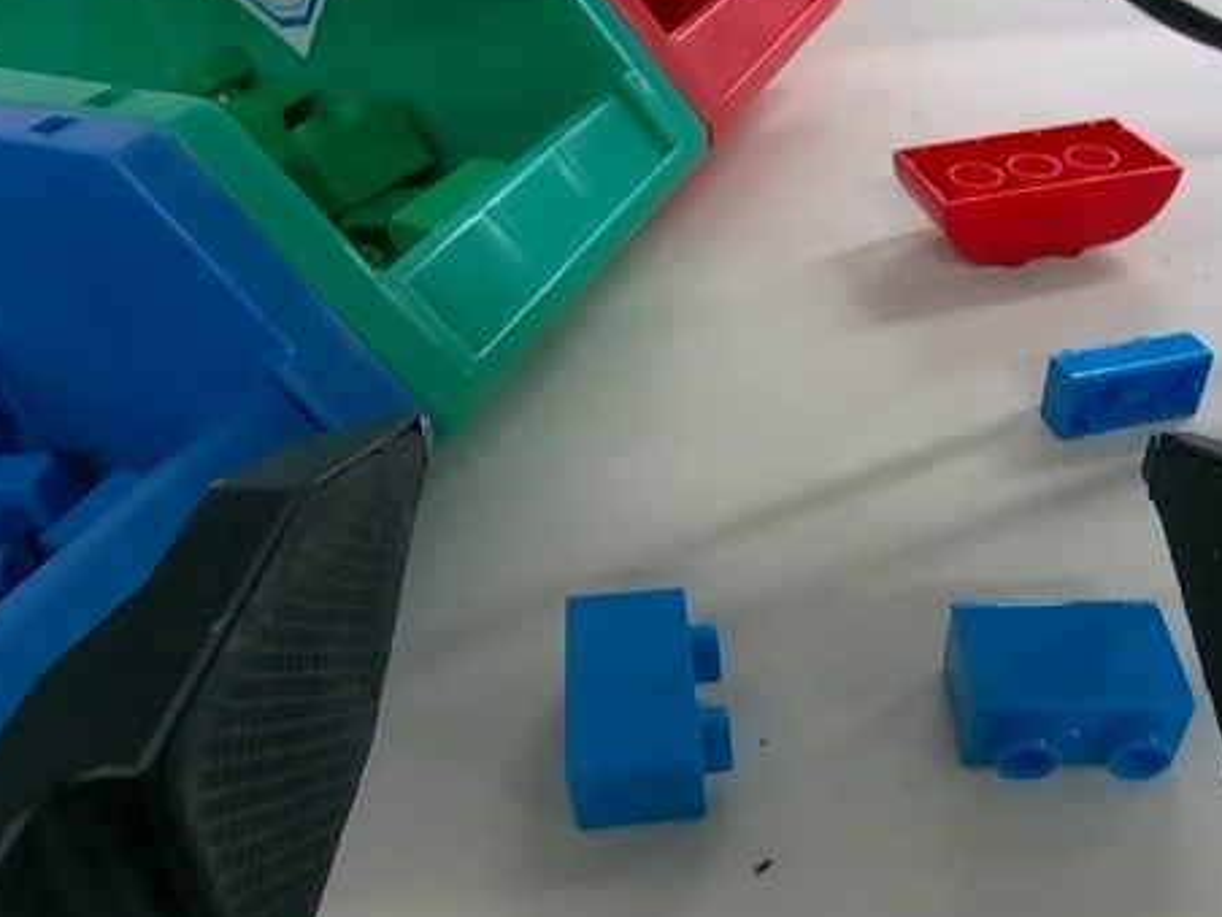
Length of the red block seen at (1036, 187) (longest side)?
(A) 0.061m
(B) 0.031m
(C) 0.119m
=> A
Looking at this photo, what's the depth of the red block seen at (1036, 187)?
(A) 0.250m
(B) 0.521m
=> A
